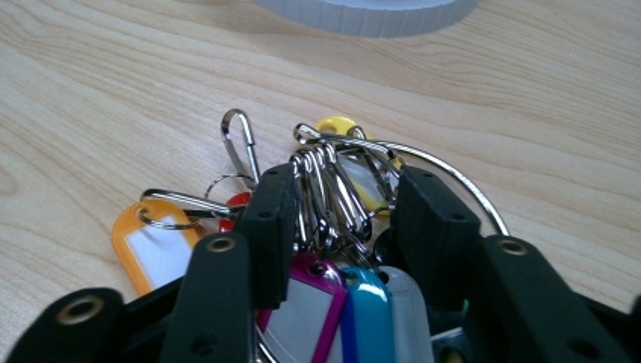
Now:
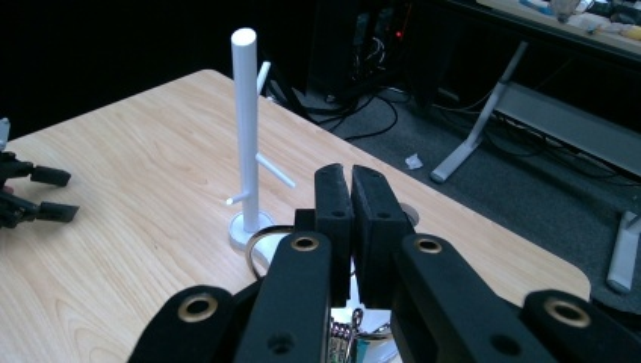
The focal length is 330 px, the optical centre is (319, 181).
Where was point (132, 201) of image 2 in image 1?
out of view
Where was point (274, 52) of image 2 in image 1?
out of view
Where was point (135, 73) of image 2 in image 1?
out of view
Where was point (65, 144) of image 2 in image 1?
out of view
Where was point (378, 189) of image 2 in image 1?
on the gripper
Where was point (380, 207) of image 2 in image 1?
on the gripper
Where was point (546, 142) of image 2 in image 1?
out of view
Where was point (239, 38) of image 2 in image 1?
out of view
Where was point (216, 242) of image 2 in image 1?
out of view
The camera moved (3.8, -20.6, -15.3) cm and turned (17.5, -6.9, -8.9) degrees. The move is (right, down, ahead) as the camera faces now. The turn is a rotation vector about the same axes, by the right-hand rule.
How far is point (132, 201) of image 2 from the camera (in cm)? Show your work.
Same point in image 1: out of view, so can't triangulate
Depth by eye ≈ 46.0 cm
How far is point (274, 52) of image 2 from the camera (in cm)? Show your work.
Same point in image 1: out of view, so can't triangulate
Depth by eye ≈ 153.3 cm
